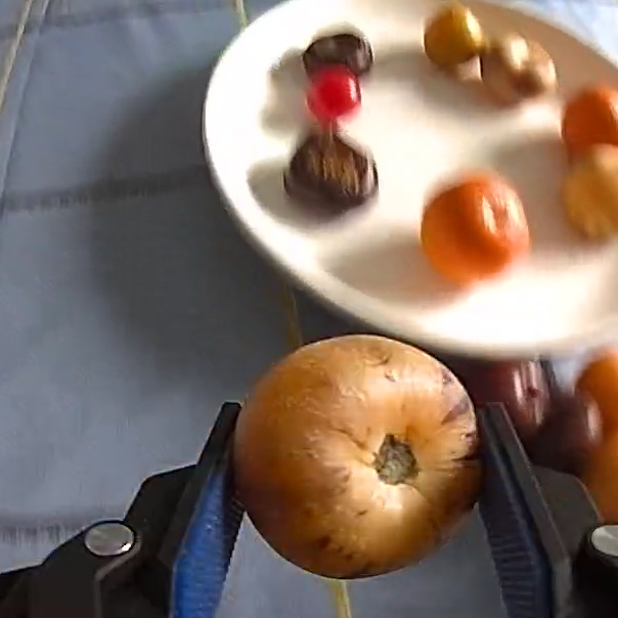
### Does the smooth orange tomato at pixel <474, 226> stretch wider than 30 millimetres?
yep

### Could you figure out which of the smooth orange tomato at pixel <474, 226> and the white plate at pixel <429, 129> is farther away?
the white plate

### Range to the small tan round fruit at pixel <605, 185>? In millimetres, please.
approx. 283 millimetres

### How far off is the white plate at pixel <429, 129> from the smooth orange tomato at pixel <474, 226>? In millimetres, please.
approx. 105 millimetres

